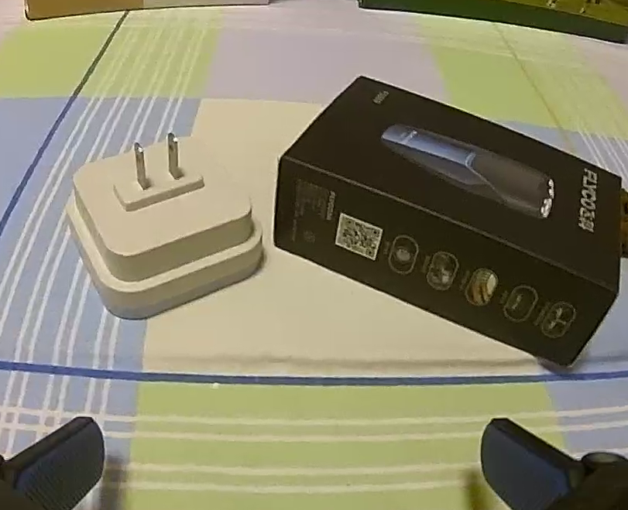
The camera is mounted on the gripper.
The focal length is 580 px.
Operator: How far does the camera sit from pixel (x=77, y=201) in cm? Answer in JSON.
Robot: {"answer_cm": 20.2}
Operator: How far does the camera sit from pixel (x=101, y=349) in cm? Answer in JSON.
Robot: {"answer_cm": 18.7}
Operator: How far does the camera sit from pixel (x=177, y=80) in cm? Answer in JSON.
Robot: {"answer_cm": 31.3}
Operator: How far does the camera sit from pixel (x=536, y=264) in cm? Answer in JSON.
Robot: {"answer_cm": 18.1}
Operator: How far does the camera sit from pixel (x=495, y=6) in cm? Answer in JSON.
Robot: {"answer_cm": 43.2}
Operator: How far does the camera sit from pixel (x=162, y=337) in cm? Answer in JSON.
Robot: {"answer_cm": 19.3}
Operator: From this vantage point, how far off is pixel (x=346, y=159) in cm? Answer in JSON.
Robot: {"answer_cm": 20.2}
Operator: Length of the straight line joining pixel (x=177, y=80) and pixel (x=346, y=159) in cm? Answer in JSON.
Robot: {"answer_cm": 15.7}
